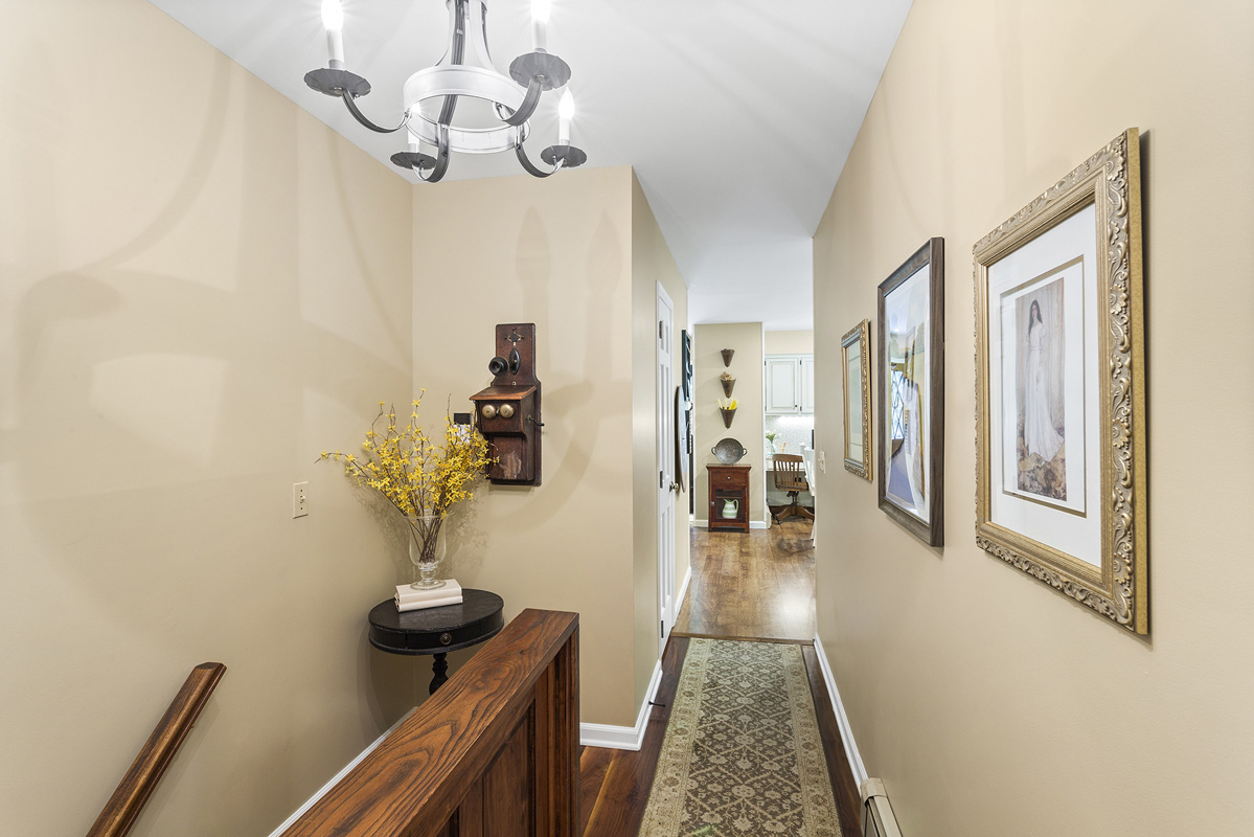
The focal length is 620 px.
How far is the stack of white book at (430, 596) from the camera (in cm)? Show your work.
Edges: (395, 599), (462, 591)
Physical size ≈ 26.3 cm
Size in pixels = √((462 - 395)² + (599 - 591)²) = 67 px
Distance from the camera = focal length · physical size / size in pixels = 620 · 26.3 / 67 = 243.4 cm
